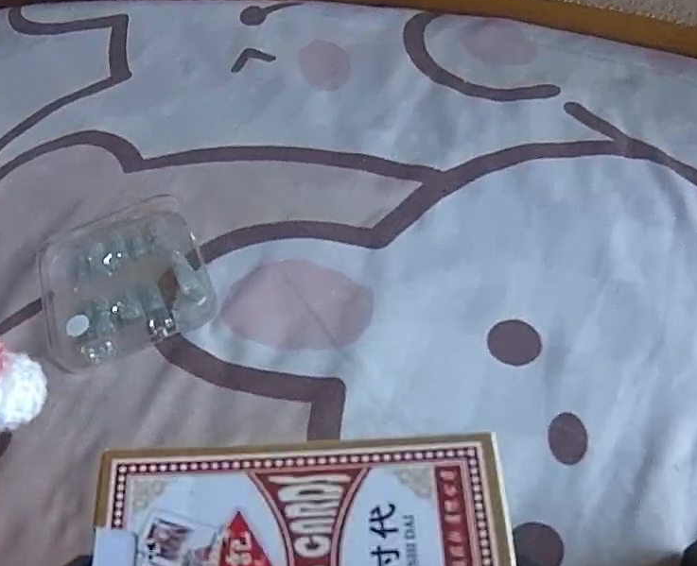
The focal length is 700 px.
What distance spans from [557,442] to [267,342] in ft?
0.385

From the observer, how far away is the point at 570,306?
27.5cm

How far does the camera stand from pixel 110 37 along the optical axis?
43.5 cm

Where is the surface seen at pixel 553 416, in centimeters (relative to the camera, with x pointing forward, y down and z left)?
(24.7, 4.7, -7.5)

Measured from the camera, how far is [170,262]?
29.7cm

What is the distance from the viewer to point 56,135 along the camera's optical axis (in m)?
0.376

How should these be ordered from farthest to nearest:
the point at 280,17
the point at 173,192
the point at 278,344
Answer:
1. the point at 280,17
2. the point at 173,192
3. the point at 278,344

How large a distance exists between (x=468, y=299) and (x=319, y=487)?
16.6cm

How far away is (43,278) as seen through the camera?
30.3 cm

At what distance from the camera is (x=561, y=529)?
0.221 m

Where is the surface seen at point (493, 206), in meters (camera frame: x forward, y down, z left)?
(0.309, -0.035, -0.064)

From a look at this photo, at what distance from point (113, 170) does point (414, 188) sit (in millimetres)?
154

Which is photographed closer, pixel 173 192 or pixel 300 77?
pixel 173 192

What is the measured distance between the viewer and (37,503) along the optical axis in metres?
0.240

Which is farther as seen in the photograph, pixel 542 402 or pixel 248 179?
pixel 248 179

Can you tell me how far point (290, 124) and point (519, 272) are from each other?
14.3cm

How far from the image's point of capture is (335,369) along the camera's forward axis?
265mm

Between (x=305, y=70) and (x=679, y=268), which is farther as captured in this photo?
(x=305, y=70)

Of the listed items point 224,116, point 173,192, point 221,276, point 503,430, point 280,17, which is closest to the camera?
point 503,430

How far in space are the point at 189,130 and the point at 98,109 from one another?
0.069m

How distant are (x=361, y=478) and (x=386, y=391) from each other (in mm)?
132

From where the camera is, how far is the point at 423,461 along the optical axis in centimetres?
12.8

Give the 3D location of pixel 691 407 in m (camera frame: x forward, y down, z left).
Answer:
(0.244, 0.043, -0.132)
